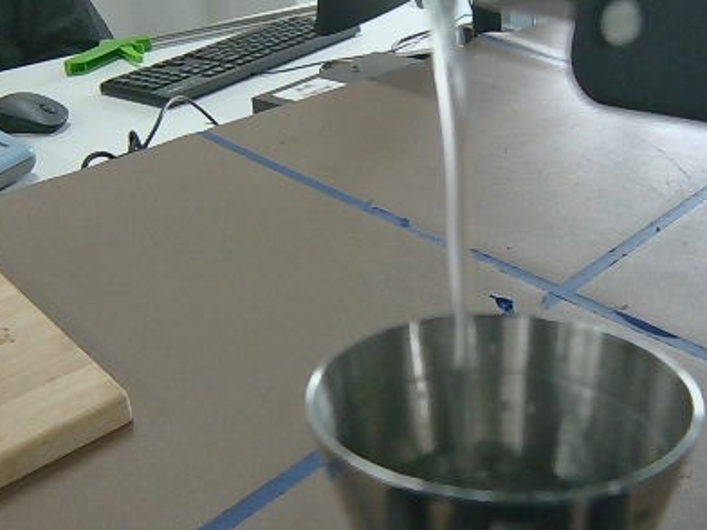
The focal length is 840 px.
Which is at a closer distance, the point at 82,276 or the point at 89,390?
the point at 89,390

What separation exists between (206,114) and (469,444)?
974mm

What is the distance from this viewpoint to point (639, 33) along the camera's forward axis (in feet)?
0.27

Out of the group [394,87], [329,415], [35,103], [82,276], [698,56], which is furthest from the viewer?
[35,103]

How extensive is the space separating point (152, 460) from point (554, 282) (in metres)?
0.26

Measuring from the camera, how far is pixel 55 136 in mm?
1066

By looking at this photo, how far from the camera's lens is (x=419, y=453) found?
0.16 m

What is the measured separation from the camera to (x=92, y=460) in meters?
0.41

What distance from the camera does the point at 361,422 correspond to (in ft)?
0.49

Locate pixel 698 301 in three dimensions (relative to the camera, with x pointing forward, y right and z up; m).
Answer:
(0.486, 0.205, -0.022)

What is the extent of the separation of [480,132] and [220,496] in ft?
1.49

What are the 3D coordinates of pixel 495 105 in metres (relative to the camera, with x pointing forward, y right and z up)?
(0.797, 0.137, 0.155)

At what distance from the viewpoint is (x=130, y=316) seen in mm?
508

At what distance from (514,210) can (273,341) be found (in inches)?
8.72

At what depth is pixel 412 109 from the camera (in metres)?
0.80

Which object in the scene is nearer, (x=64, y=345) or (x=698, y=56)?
(x=698, y=56)

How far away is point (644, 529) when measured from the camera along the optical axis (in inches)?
4.75

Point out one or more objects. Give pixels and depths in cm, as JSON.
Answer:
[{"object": "steel jigger", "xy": [504, 476], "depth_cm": 15.8}]
